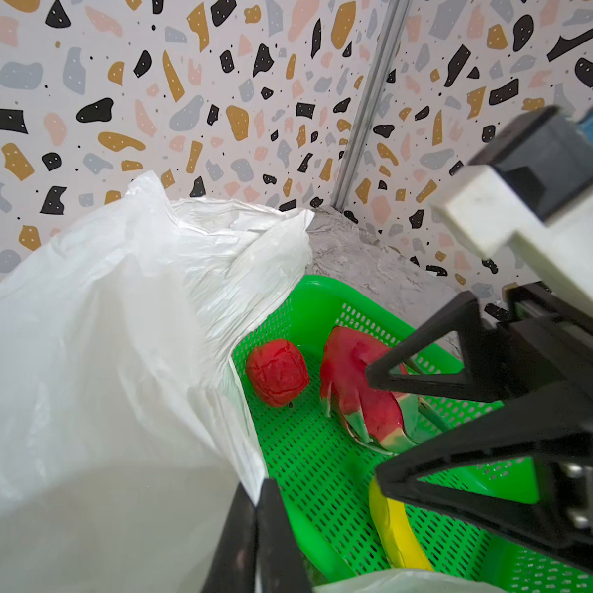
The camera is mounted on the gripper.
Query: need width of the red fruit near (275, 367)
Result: 2.5 inches or so.
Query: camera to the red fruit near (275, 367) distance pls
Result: The camera is 14.4 inches from the red fruit near (275, 367).
